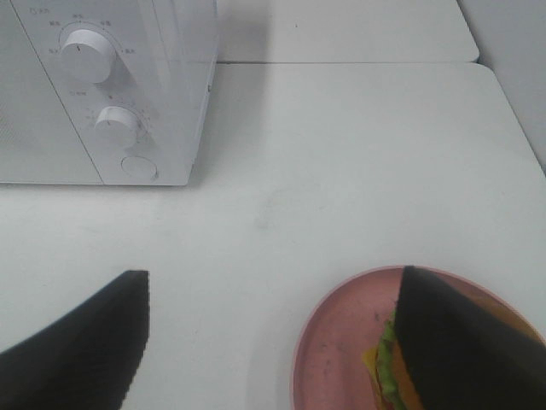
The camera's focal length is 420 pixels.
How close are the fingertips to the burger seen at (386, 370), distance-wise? 21.4 centimeters
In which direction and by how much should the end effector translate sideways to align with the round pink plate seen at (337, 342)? 5.9 centimeters to the right
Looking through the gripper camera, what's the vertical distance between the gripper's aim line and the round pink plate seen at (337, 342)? 18.0 centimeters down
